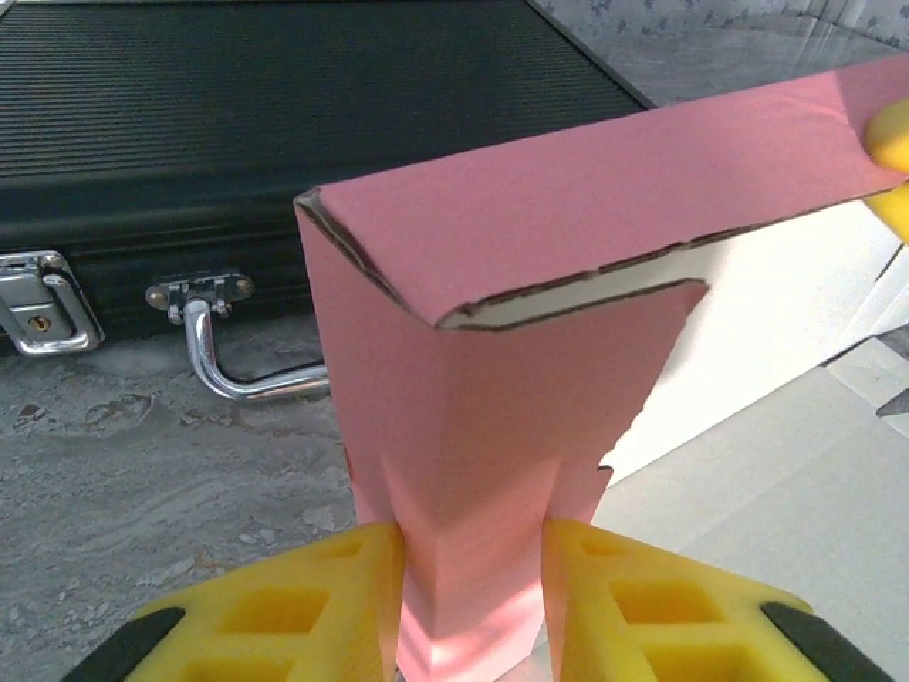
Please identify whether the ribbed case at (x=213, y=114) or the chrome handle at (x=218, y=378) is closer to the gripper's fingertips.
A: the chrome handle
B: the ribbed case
A: the chrome handle

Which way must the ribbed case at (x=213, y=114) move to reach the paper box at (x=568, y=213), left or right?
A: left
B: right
B: right

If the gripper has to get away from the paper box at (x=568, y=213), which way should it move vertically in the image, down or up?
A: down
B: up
A: down

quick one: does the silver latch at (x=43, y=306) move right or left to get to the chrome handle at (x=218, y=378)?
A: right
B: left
A: right

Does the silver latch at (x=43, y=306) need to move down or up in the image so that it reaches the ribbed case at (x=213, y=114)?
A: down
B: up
B: up

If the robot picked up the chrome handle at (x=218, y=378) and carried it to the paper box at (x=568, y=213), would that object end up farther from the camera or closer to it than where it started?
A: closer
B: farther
A: closer

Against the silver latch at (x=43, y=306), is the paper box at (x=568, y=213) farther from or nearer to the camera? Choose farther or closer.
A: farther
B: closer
B: closer

